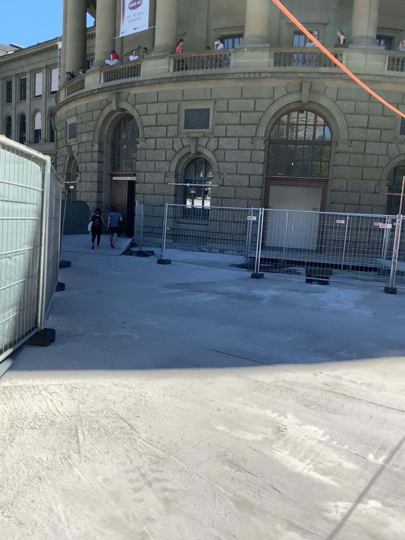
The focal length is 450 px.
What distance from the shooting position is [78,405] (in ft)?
11.0

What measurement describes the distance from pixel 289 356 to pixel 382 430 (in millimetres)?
1644

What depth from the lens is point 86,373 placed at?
405 cm

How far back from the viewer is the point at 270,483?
8.40 feet

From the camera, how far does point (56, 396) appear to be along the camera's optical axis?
11.4ft

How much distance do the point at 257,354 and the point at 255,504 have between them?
102 inches

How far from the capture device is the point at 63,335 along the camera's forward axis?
189 inches

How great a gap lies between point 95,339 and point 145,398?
1.44 metres

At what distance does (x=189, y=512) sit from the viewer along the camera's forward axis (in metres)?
2.26

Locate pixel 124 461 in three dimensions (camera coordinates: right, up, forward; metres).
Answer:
(-0.47, -1.14, 2.64)

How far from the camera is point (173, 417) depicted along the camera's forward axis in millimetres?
3277

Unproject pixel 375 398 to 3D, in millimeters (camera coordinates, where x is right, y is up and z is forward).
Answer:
(1510, -1143, 3932)

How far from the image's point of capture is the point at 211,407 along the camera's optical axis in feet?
11.5

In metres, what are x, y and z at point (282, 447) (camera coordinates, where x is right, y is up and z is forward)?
(0.53, -1.19, 2.97)

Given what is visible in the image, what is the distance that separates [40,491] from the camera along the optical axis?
2.30 metres

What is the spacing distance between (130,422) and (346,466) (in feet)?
4.77
